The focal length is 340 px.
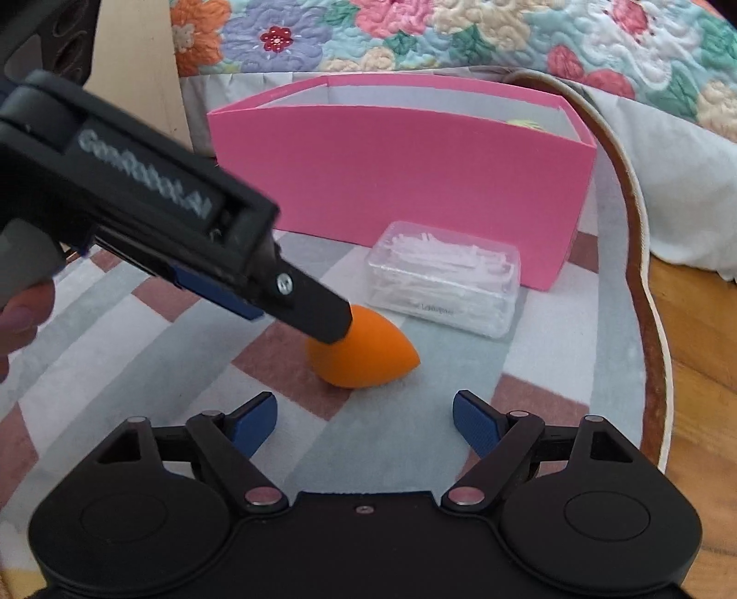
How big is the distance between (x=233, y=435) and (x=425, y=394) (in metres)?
0.098

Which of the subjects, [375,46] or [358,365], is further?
[375,46]

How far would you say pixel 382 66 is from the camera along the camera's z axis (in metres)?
0.370

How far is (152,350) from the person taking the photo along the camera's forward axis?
18.7cm

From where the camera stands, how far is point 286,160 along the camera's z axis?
0.741ft

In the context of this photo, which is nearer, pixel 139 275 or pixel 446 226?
pixel 446 226

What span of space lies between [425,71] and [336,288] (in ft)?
1.121

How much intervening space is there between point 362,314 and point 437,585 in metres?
0.123

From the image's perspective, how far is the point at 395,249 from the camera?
204 mm

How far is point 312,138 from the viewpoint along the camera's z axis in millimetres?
205

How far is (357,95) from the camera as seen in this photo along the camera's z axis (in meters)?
0.348

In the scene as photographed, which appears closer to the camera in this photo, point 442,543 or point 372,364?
point 442,543

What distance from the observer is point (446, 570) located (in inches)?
1.57

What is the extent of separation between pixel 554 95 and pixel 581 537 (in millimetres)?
375

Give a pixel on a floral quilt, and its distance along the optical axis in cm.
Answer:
(460, 38), 28.8 cm

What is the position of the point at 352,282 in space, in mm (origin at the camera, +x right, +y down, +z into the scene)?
(-8, -24, 226)

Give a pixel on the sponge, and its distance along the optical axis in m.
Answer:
(364, 354), 0.147 m

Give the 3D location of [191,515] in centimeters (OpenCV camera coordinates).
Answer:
(-3.0, 3.4, 4.7)

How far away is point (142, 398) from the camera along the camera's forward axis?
16.1 centimetres
